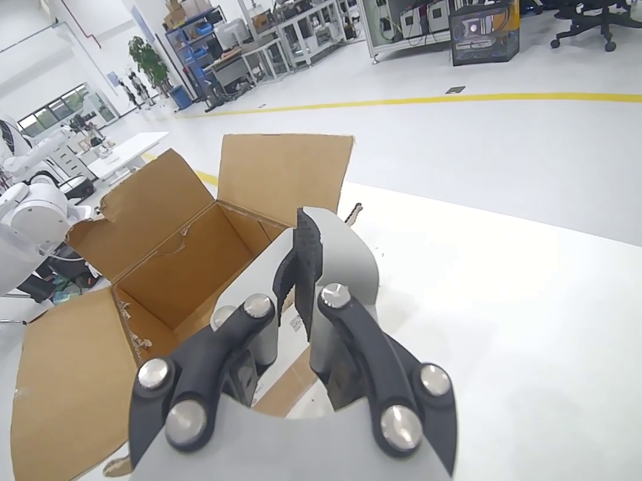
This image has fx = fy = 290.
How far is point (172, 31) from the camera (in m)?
5.50
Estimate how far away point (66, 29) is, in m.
5.55
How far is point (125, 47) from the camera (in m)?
5.96
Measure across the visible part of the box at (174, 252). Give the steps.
Real span ≈ 43.6 cm
Endpoints: (10, 431), (283, 134)
Apparent span = sqrt((283 - 10)^2 + (431 - 134)^2) = 403 px
